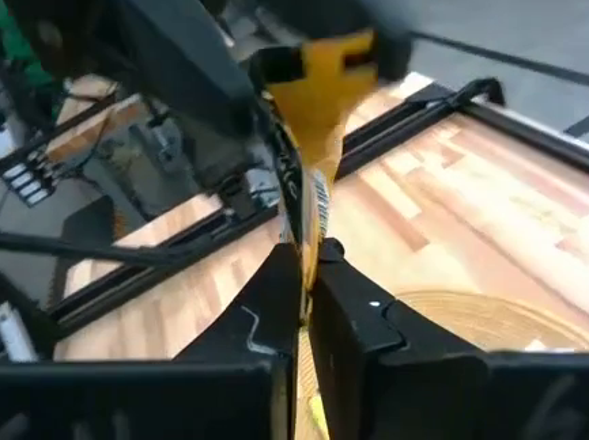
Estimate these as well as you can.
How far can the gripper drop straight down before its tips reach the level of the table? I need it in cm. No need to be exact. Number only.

33

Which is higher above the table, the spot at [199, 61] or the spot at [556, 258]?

spot at [199, 61]

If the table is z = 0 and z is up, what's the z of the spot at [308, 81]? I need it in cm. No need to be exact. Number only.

37

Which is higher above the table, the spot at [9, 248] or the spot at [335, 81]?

spot at [335, 81]

